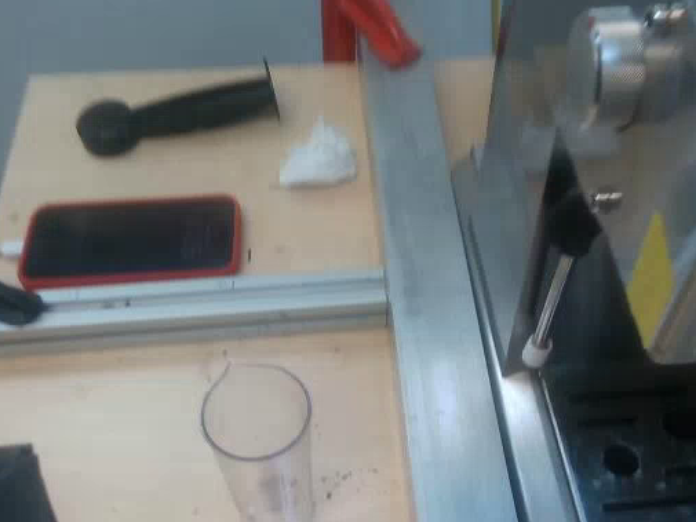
[request] which of the espresso machine at (678, 157) and the crumpled white tissue at (320, 157) does the camera see from farther away
[reply] The crumpled white tissue.
[request] depth from camera for the long aluminium rail at (436, 362)
Roughly is fine. Spell it out.
[reply] Forty-eight centimetres.
[request] Range to the cross rail at (152, 306)? Roughly is fine. Spell it out.
[reply] Fifty-three centimetres.
[request] Judging by depth only, is the drip tray at (649, 495) nearer to the viewer than the red case at (131, 240)? True or false?
[reply] True.
